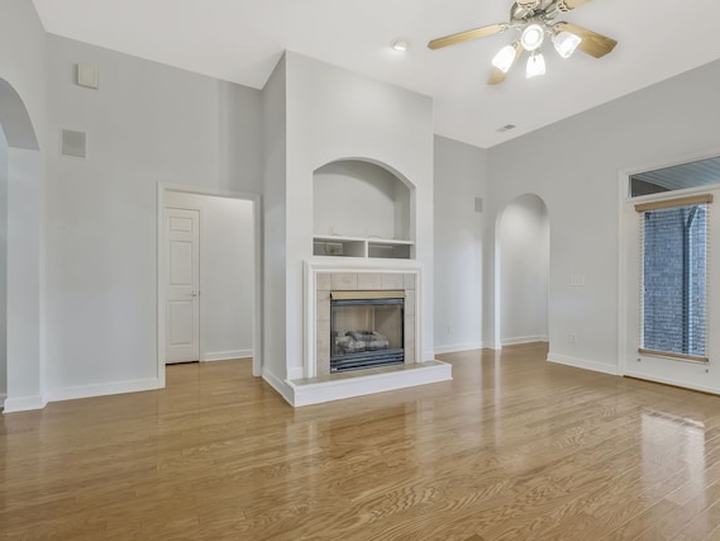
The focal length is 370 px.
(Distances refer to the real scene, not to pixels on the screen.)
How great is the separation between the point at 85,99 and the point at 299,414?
3591 mm

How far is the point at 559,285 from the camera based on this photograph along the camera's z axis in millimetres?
5004

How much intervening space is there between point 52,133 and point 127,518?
3.43 m

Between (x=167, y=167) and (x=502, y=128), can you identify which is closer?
(x=167, y=167)

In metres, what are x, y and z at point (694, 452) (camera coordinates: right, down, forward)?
(2.21, 1.20, 2.40)

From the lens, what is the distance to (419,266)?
426 cm

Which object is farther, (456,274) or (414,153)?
(456,274)

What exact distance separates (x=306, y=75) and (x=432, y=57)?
126 cm

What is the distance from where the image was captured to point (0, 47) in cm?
242

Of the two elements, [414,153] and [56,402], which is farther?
[414,153]

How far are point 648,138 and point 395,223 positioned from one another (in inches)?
118

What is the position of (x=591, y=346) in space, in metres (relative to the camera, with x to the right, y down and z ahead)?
(2.95, 0.97, 4.63)

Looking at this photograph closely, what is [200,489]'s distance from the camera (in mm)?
2007

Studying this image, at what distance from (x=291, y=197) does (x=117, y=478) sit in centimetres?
254

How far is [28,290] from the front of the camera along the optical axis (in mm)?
3159

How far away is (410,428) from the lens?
2.80 metres

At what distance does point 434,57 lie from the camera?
3.63 metres

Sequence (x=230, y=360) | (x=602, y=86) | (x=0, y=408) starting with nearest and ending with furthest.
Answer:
(x=0, y=408)
(x=602, y=86)
(x=230, y=360)

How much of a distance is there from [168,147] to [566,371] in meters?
5.26

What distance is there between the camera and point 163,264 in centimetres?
385

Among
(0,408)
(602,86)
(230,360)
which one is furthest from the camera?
(230,360)

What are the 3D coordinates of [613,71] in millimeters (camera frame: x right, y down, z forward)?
(2654, -2083, 3815)

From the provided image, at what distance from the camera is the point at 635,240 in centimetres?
421
